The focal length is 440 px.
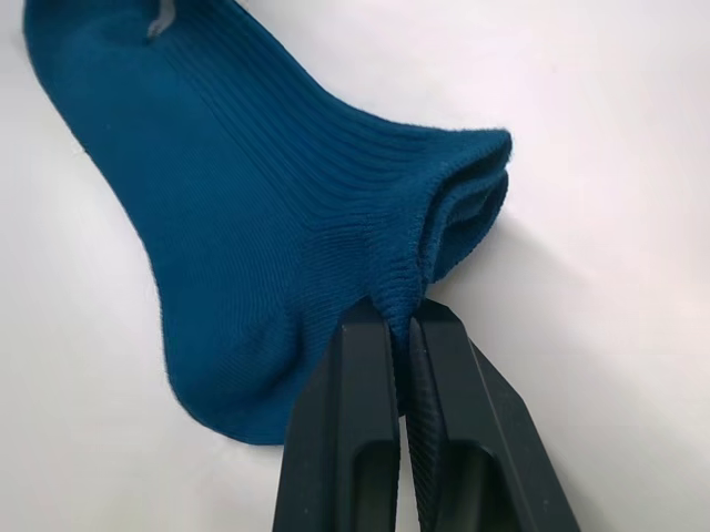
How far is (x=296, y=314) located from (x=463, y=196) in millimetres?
55

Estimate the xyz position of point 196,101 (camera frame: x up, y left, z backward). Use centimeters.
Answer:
(5.8, 5.7, -15.5)

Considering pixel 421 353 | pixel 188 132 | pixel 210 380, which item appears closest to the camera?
pixel 421 353

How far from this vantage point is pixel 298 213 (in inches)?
4.99

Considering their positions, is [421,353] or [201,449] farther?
[201,449]

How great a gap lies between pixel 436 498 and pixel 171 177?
127 millimetres

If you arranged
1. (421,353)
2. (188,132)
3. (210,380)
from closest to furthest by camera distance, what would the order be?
(421,353), (210,380), (188,132)

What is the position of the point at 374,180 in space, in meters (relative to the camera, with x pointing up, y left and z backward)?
(0.022, -0.005, -0.117)

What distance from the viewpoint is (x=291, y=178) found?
5.22 inches

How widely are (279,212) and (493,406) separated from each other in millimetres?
87

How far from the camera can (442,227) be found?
85 mm

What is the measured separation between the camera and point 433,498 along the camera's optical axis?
0.063 metres

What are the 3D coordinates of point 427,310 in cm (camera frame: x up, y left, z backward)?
(-0.8, -1.3, -7.9)

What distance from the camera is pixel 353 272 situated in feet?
0.359

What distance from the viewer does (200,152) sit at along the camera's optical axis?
14.7 centimetres

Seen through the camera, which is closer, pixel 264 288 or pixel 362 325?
pixel 362 325

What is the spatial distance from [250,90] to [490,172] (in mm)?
99

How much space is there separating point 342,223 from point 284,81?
6.3 cm

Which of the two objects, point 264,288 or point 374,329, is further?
point 264,288

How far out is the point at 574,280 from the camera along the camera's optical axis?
12.9 cm

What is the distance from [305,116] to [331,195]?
3.4cm

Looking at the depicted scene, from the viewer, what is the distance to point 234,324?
11.6 cm

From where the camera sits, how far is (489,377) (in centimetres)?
6.8
